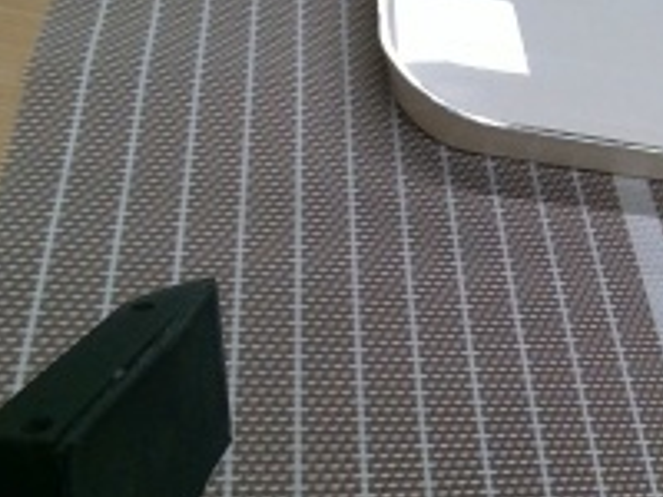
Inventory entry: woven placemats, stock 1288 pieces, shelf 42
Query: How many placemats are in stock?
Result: There are 1288 pieces in stock.
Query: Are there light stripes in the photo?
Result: Yes, light stripes run along the woven surface.
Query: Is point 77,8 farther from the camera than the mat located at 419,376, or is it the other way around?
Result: point 77,8
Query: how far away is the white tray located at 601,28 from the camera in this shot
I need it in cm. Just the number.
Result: 23.5
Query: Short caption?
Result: Striped woven mat and pale rounded object
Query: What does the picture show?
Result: A close view of a brownish-grey woven mat with pale stripes, a light, round-cornered object at the top right, and a dark gripper part at the lower left.
